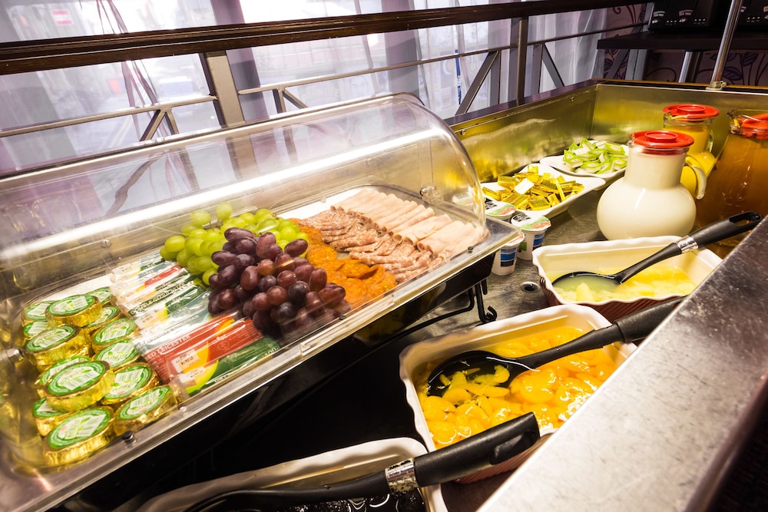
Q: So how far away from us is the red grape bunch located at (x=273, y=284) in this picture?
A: 0.474 metres
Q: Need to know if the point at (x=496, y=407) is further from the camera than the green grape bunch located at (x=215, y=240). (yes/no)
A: no
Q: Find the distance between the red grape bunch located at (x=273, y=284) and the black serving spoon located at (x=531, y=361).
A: 0.264 metres
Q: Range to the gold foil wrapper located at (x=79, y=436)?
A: 0.361 metres
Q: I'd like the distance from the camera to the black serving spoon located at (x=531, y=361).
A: 0.456 metres
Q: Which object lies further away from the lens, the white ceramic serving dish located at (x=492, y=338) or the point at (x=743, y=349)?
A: the white ceramic serving dish located at (x=492, y=338)
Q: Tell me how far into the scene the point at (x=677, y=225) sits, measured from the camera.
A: 0.609 metres
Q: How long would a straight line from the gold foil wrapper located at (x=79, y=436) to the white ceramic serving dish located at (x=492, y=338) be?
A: 0.373 metres
